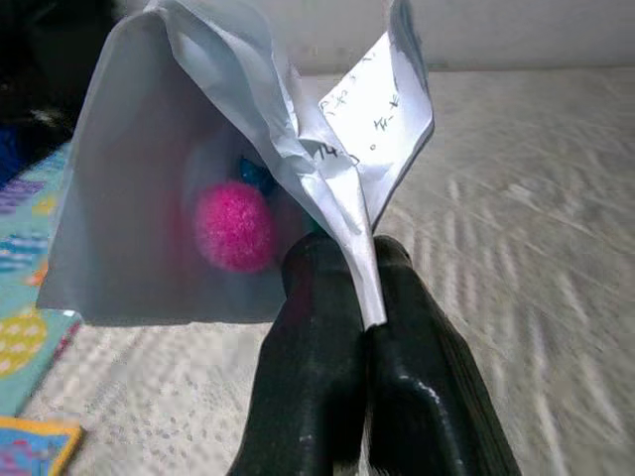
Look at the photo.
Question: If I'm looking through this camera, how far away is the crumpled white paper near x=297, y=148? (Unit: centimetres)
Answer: ~8.5 cm

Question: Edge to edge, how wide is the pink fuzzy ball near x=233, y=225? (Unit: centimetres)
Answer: ~2.0 cm

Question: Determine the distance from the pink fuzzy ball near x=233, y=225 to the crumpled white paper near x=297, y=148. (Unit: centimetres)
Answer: ~2.6 cm

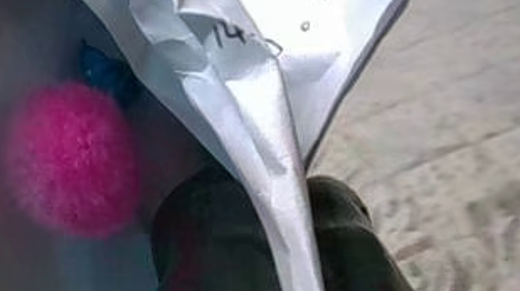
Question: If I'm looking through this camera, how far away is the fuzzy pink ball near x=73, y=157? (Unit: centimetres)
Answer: ~9.9 cm

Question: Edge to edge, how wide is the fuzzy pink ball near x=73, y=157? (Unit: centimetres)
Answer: ~1.9 cm

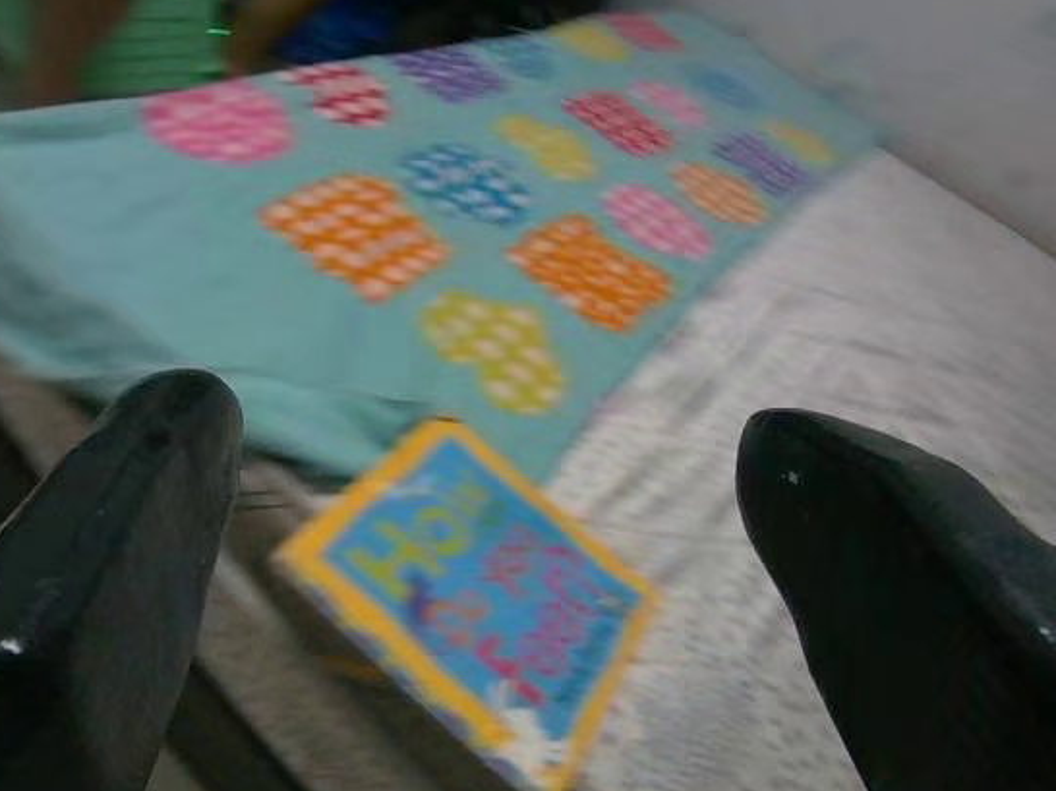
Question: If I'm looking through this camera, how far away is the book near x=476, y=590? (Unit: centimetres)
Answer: ~44.0 cm

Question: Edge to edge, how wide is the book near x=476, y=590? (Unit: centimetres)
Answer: ~18.5 cm

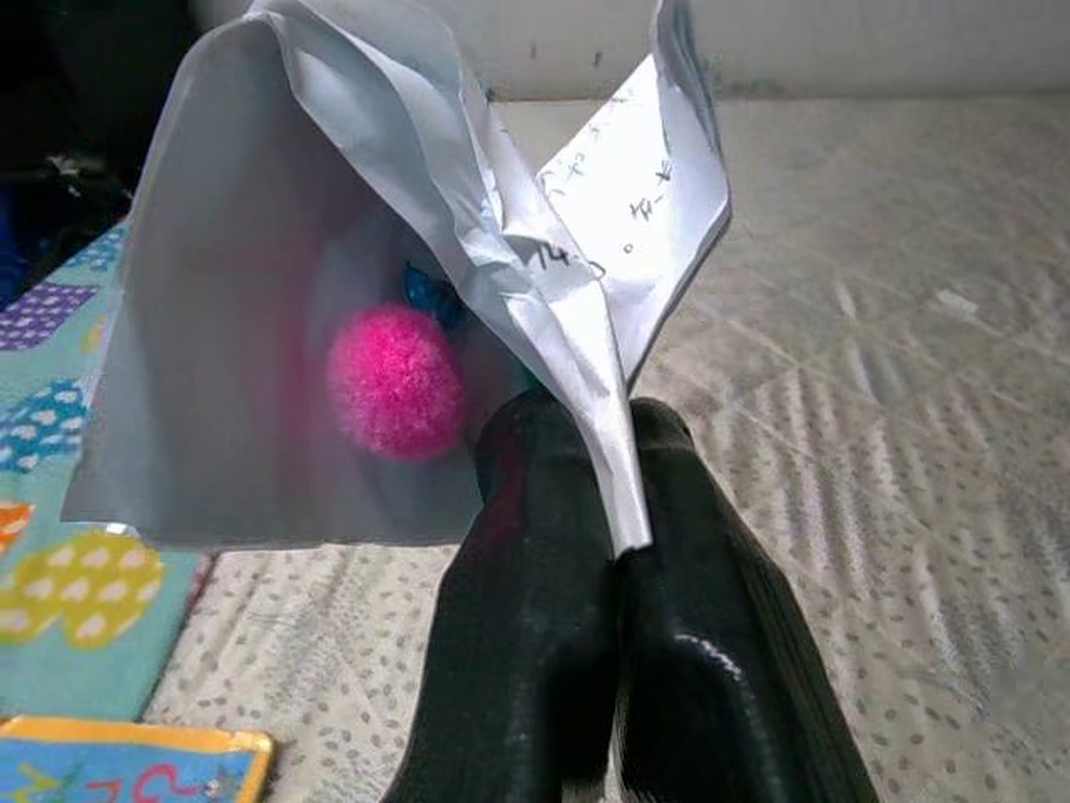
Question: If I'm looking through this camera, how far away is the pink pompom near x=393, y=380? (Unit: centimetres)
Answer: ~10.2 cm

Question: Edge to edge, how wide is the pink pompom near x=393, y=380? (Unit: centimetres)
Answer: ~2.0 cm

